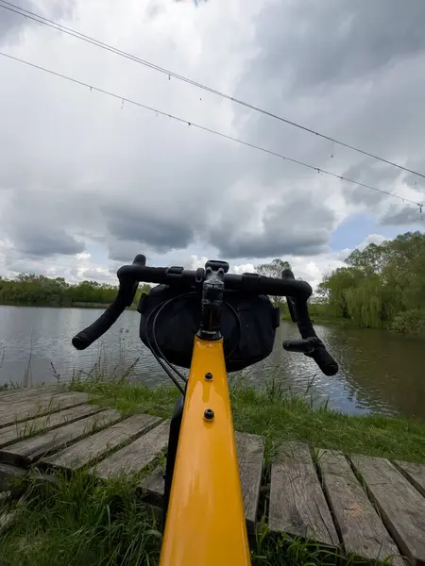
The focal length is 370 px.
Report the depth value at the spot at (197, 453). A rough figure will do.

45 centimetres

Which has the larger depth value, the spot at (226, 473) or the black bag at pixel (188, 324)?

the black bag at pixel (188, 324)

Does the cable at pixel (159, 358) lie beyond 200 centimetres of the camera? Write 1 for yes and 0 for no.

0

How far do you reckon the cable at pixel (159, 358) is from the black bag at pixel (188, 324)? A rough figure will do.

10 centimetres

Camera-to-spot at (208, 378) range? A rough figure will do.

56 centimetres

What depth would a depth sensor at the camera report for the spot at (191, 409)? A rough figure will do.

51 centimetres

